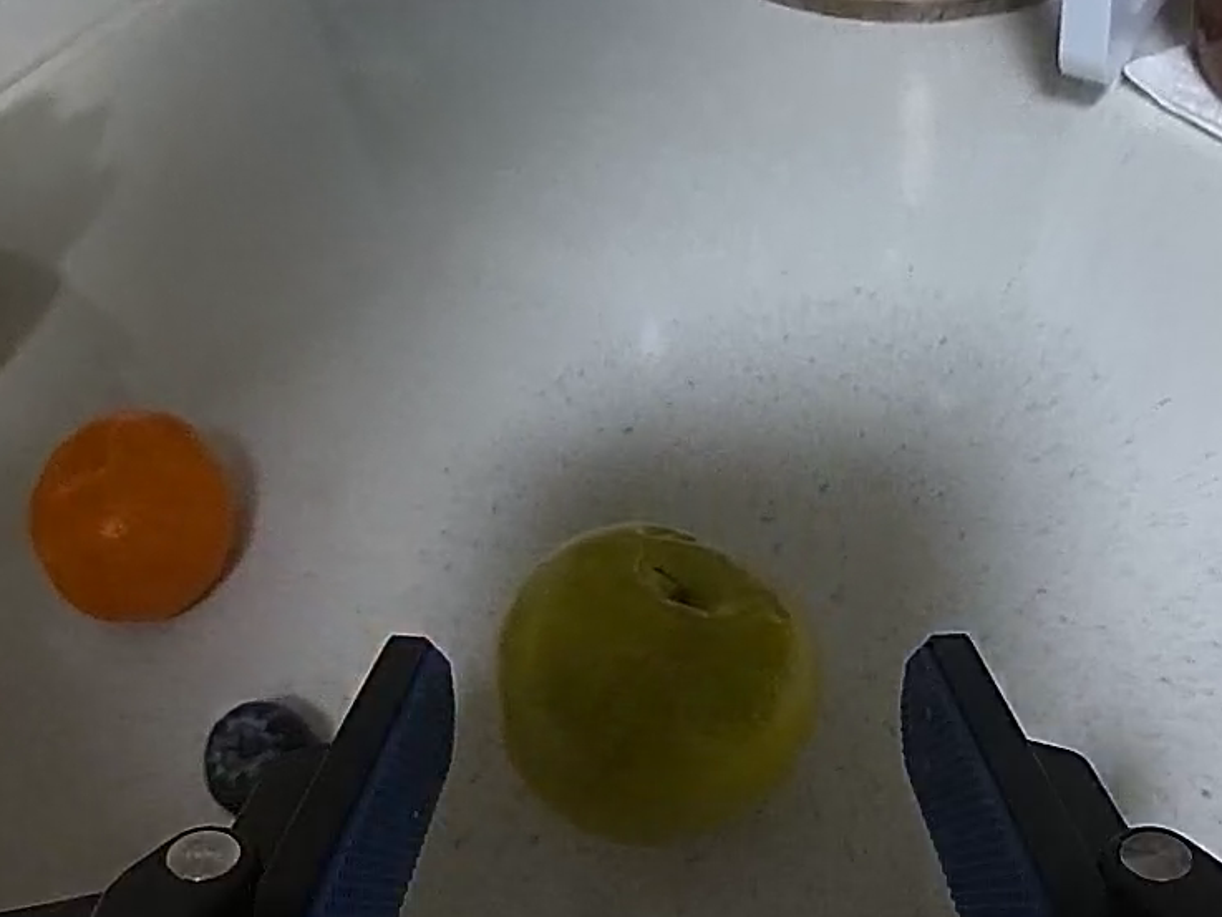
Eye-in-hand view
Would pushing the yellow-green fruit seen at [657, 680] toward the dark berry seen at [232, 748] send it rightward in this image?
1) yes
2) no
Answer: 2) no
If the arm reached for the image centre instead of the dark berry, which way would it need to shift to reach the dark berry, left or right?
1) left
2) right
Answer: 1) left
